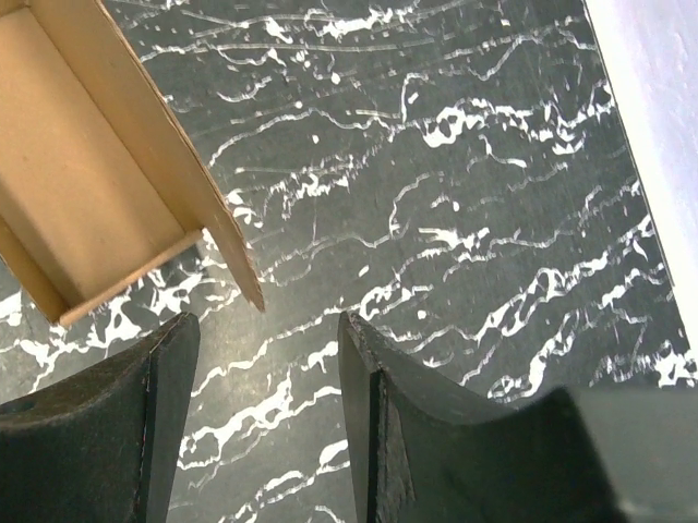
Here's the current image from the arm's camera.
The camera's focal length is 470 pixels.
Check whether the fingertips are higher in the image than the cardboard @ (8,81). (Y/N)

N.

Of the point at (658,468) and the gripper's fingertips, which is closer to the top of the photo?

The gripper's fingertips are closer to the top edge than the point at (658,468).

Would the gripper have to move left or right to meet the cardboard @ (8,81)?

Left, that's it.

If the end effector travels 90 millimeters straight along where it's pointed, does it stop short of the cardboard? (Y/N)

Y

